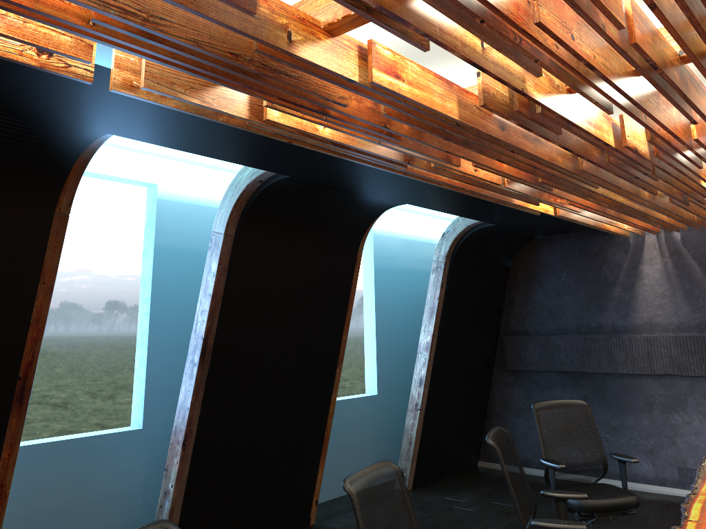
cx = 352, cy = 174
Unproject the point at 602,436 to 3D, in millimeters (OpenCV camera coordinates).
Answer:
(3042, 3206, 7380)

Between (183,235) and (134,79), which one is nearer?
(134,79)

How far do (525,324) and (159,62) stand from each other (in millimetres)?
7116

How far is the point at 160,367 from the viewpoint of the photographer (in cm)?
559

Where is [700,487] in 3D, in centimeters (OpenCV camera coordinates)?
(229, 207, 399)

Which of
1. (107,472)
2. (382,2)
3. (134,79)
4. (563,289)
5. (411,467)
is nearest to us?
(382,2)

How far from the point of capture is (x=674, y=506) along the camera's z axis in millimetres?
6358

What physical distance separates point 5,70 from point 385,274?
624cm

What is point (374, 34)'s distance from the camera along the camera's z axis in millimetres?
3577

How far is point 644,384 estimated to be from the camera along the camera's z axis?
7178 millimetres

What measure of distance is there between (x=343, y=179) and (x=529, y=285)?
456 cm

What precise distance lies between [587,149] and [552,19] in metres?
1.90

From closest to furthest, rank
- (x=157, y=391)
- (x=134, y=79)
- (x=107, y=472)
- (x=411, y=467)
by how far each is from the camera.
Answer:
1. (x=134, y=79)
2. (x=107, y=472)
3. (x=157, y=391)
4. (x=411, y=467)

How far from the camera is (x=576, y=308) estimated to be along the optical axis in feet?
25.8

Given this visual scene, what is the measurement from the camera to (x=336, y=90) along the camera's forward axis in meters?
2.86

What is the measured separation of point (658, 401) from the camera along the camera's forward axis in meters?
7.04

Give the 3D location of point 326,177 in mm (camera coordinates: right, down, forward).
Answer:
(-209, 27, 4753)

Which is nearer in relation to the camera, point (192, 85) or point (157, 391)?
point (192, 85)

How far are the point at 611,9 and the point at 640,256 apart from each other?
6.20 meters

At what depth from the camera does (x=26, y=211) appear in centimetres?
380

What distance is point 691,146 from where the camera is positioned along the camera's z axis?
12.3 ft

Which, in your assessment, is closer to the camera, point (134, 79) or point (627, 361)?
point (134, 79)

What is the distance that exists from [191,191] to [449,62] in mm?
3316
